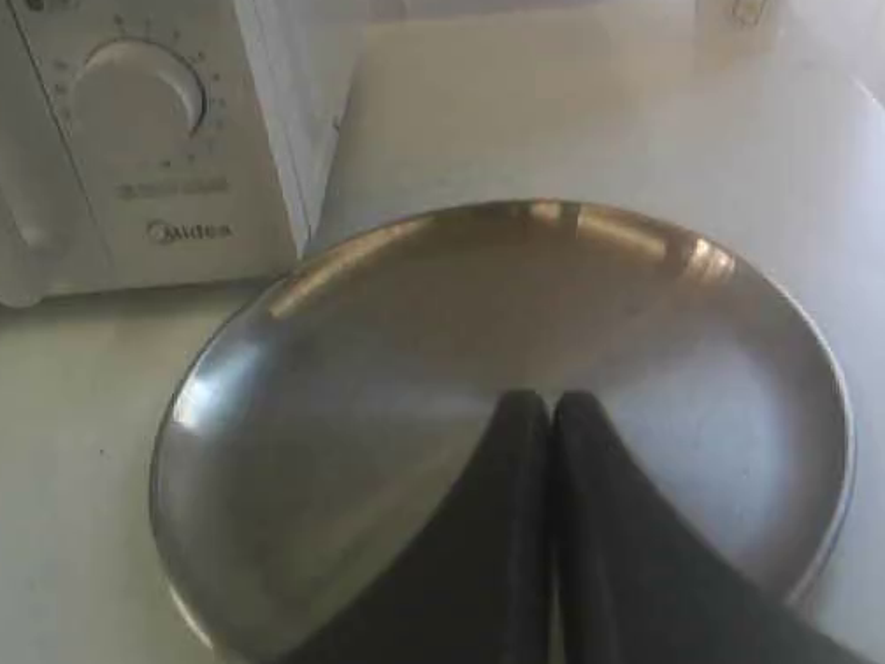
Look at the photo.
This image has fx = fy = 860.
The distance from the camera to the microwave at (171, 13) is 11.9 inches.
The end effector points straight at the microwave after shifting 4.8 inches left and 1.5 inches up.
